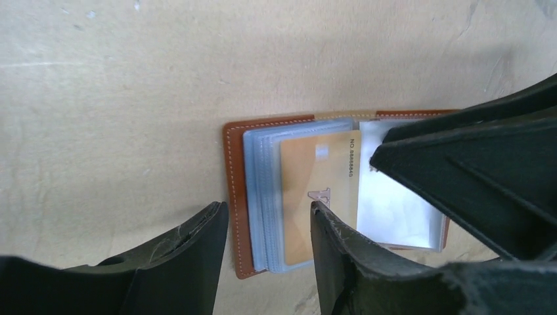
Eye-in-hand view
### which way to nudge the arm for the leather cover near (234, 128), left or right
Confirmed: left.

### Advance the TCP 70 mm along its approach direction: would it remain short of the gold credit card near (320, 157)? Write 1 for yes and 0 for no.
0

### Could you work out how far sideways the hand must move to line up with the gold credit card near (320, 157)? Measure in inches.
For the gold credit card near (320, 157): 1.2 in right.

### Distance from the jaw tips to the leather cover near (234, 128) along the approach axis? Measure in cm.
4.1 cm or so.

